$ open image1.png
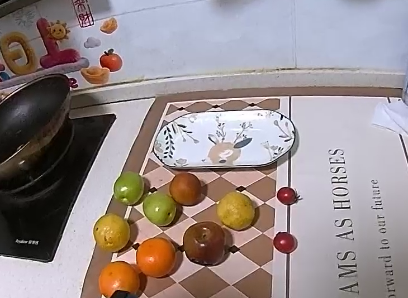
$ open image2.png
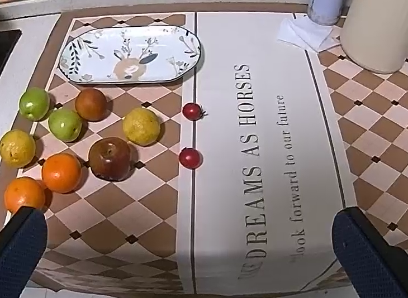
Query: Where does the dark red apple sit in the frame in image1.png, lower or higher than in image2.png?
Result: lower
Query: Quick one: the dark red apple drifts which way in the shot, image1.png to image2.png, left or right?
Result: left
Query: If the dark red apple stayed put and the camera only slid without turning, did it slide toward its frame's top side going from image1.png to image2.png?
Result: no
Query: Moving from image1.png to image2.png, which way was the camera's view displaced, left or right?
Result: right
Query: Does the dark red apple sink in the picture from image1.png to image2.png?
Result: no
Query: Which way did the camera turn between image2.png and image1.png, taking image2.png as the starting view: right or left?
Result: left
